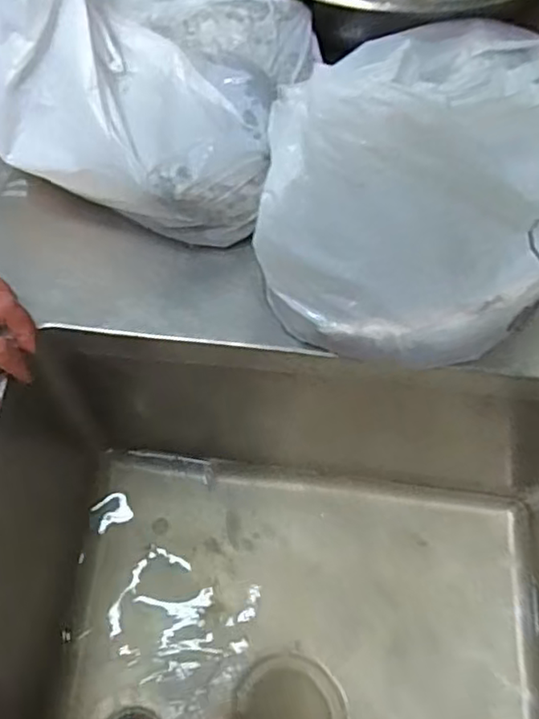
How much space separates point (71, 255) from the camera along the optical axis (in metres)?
0.522

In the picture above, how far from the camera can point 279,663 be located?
28.47 inches

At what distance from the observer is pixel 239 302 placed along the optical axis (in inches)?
19.87

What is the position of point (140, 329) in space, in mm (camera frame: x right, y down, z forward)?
(-102, -24, 490)

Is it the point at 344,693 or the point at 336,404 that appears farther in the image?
the point at 344,693

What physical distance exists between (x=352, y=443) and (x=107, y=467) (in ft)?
0.965

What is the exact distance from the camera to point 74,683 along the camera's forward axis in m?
0.698

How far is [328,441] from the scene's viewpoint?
713 millimetres

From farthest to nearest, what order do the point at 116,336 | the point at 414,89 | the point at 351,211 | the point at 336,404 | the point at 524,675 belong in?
the point at 524,675, the point at 336,404, the point at 116,336, the point at 351,211, the point at 414,89

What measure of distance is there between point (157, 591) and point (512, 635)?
37.6 cm

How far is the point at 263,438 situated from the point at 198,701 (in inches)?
11.01

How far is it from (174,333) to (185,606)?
0.380 meters

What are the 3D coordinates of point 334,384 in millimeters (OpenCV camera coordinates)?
(51, 19, 541)

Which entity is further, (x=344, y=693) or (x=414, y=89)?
(x=344, y=693)

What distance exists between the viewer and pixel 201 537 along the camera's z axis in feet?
2.483

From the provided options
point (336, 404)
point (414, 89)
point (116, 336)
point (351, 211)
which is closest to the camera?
point (414, 89)

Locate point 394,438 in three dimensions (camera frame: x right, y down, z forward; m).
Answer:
(0.124, 0.079, 0.689)

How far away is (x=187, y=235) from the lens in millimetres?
516

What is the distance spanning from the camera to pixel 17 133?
45.0cm

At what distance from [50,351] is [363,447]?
1.200ft

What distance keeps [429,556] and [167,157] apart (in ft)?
1.802

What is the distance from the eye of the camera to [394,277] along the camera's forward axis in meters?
0.432

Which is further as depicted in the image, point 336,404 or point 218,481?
point 218,481
